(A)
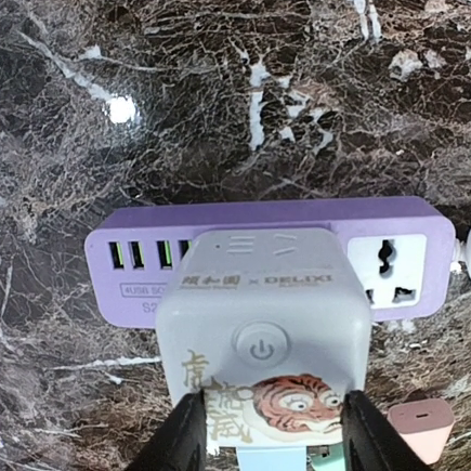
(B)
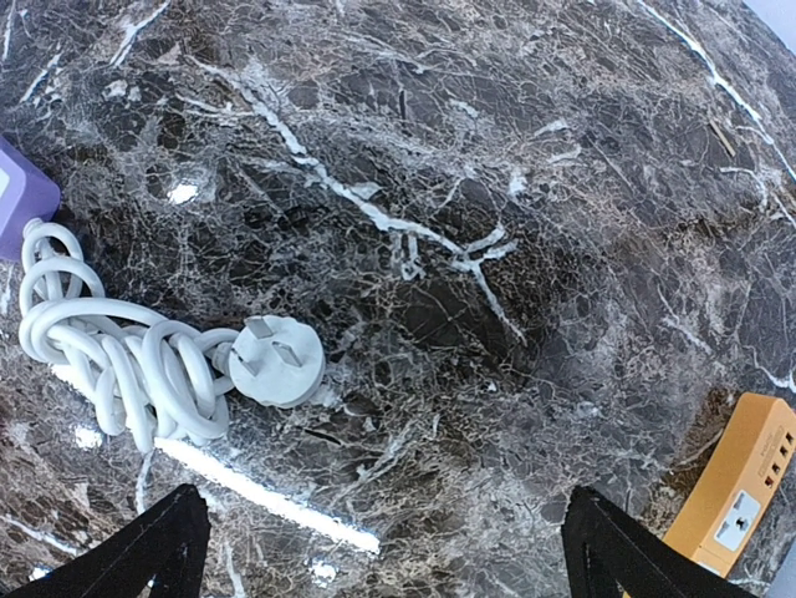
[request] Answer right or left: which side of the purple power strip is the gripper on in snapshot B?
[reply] right
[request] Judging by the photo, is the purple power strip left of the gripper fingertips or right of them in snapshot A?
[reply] left
